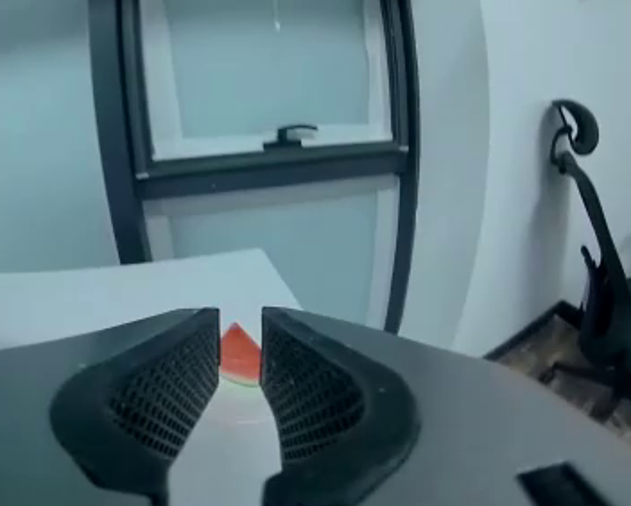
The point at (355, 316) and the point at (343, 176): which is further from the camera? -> My answer is the point at (355, 316).
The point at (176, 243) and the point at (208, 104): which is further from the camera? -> My answer is the point at (176, 243).
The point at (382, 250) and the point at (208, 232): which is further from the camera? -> My answer is the point at (382, 250).
